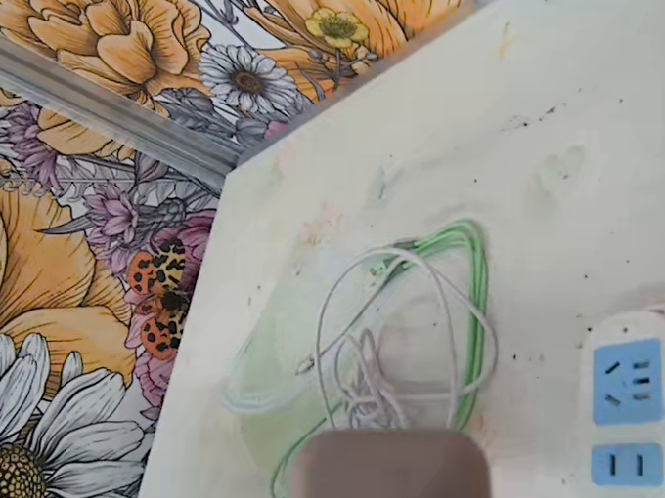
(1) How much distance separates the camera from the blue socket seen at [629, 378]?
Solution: about 27.9 cm
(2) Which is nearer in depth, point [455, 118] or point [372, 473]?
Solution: point [372, 473]
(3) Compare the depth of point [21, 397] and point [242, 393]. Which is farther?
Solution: point [21, 397]
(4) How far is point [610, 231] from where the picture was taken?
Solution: about 34.8 cm
